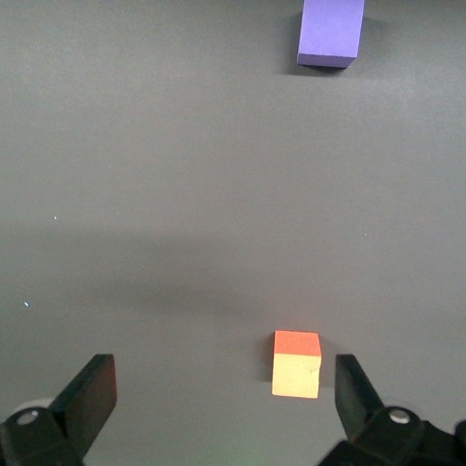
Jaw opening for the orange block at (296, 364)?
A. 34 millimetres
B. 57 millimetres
B. 57 millimetres

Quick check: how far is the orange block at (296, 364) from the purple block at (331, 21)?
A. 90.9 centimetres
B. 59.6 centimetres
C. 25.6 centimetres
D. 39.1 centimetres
D. 39.1 centimetres

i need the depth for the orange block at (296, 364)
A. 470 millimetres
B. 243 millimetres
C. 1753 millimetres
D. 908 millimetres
A. 470 millimetres

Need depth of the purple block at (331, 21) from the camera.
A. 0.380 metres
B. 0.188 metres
A. 0.380 metres

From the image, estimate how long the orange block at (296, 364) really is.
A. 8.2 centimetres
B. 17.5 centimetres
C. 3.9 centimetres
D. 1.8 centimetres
A. 8.2 centimetres

